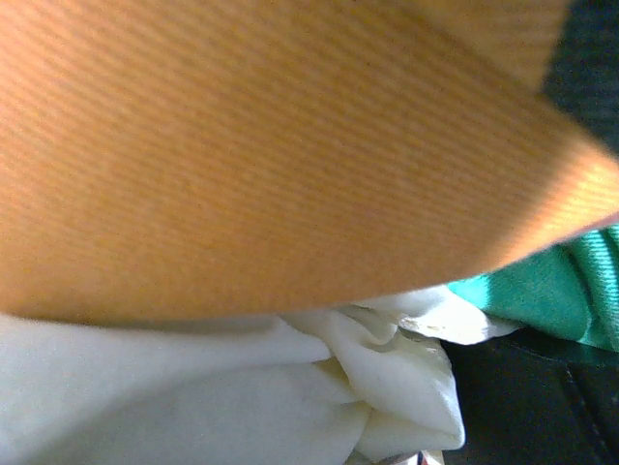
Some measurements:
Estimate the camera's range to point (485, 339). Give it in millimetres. 83 mm
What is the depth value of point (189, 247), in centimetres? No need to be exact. 5 cm
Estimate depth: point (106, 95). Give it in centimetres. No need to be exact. 4 cm
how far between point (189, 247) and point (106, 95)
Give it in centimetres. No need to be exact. 2 cm
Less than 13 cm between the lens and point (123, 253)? yes
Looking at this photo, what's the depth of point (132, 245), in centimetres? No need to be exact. 5 cm
